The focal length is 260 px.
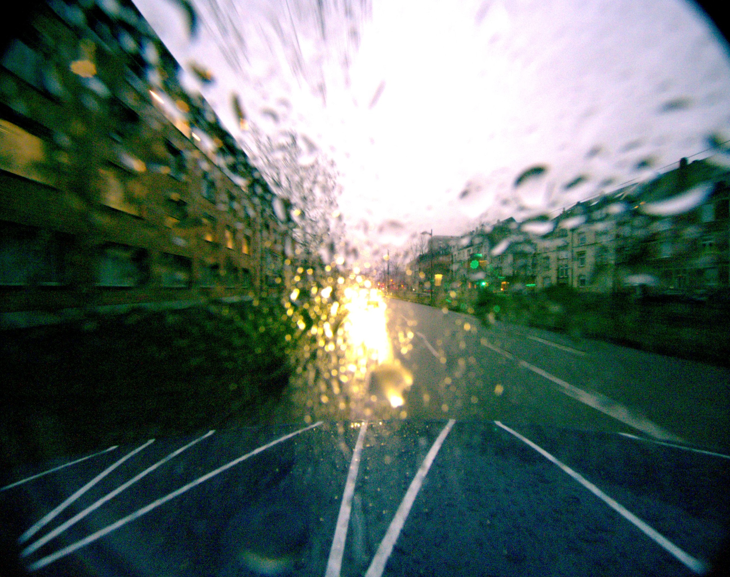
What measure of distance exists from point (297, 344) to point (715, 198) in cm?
4602

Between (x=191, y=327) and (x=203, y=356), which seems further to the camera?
(x=191, y=327)

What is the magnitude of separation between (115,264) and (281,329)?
380 inches

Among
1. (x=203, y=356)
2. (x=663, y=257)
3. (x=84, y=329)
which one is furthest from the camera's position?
(x=663, y=257)

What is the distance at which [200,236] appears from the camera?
714 inches

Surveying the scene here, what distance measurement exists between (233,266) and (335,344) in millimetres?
19422

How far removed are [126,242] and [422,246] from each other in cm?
2399

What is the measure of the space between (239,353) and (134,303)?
1050cm

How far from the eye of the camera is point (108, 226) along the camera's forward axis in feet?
36.8

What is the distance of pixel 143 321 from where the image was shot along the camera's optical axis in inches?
439

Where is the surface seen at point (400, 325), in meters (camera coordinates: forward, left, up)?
(10.49, -1.40, -1.38)

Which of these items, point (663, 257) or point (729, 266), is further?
point (663, 257)

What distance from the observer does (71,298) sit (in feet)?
31.8

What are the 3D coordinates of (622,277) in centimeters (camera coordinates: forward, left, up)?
(3705, -3703, 205)

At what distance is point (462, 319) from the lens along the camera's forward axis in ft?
37.3

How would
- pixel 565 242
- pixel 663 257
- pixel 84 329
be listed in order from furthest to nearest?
pixel 565 242
pixel 663 257
pixel 84 329

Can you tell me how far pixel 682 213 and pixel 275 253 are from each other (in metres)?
51.4

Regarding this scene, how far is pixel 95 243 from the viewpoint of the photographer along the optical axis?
10.6 meters

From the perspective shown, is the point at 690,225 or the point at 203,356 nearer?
the point at 203,356

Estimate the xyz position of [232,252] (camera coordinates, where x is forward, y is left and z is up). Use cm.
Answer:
(2321, 1211, 348)

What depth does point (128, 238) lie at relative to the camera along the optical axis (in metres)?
12.2

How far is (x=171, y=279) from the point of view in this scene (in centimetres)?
1571

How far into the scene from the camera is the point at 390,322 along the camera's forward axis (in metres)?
11.6
